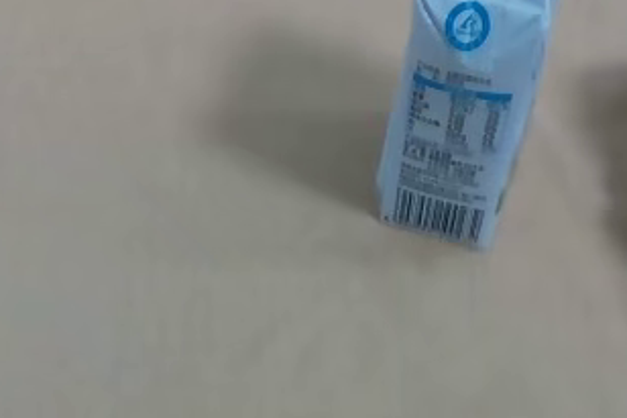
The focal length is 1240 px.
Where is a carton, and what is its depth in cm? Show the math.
Pixel: (475, 64)
Opposite edges: (410, 37), (542, 69)
Span in pixels = √((542 - 410)² + (69 - 37)²) = 136 px
True span ≈ 4.2 cm
Distance from the camera = focal length × true span / span in pixels = 1240 × 4.2 / 136 = 38.3 cm
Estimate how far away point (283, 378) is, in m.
0.423
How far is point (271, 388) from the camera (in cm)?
42.2
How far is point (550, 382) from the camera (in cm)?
42.4
